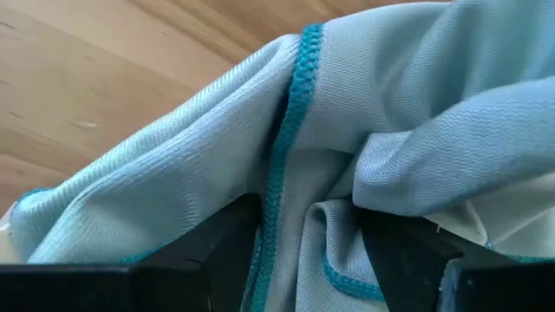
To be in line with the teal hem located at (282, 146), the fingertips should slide 10 millimetres left.
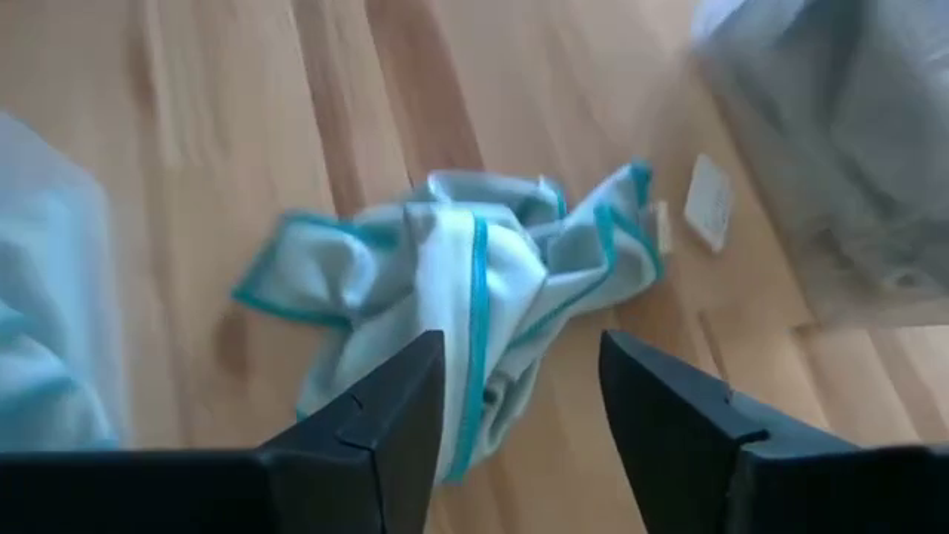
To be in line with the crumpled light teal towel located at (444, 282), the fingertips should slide 25 millimetres left.
